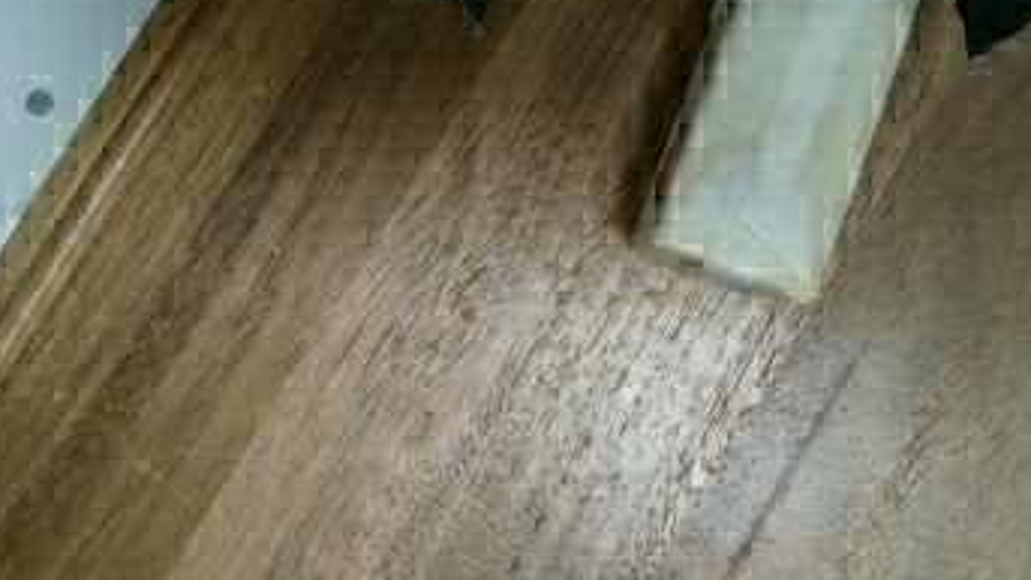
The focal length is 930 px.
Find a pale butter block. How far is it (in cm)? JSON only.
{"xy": [804, 46], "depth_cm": 17.3}
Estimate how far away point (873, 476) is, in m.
0.199
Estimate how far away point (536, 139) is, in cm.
20.2
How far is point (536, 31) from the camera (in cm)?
20.3
